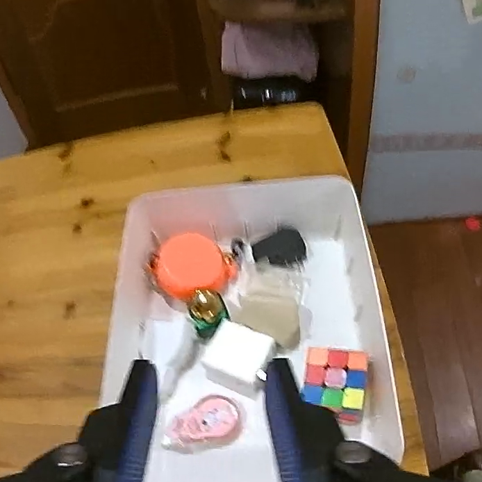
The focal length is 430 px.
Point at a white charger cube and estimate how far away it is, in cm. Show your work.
Pixel: (237, 351)
Opposite edges: (223, 385), (249, 328)
Span in pixels = sqrt((249 - 223)**2 + (385 - 328)**2) = 63 px
True span ~ 6.1 cm
Depth = focal length * true span / span in pixels = 430 * 6.1 / 63 = 41.6 cm
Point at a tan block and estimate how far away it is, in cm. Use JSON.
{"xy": [269, 317], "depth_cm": 41.6}
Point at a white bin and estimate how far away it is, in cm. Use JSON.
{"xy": [351, 257], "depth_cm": 44.8}
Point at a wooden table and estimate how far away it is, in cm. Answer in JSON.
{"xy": [12, 299], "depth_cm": 52.6}
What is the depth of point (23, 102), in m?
1.585
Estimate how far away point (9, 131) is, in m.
1.581
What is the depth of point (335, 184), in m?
0.443
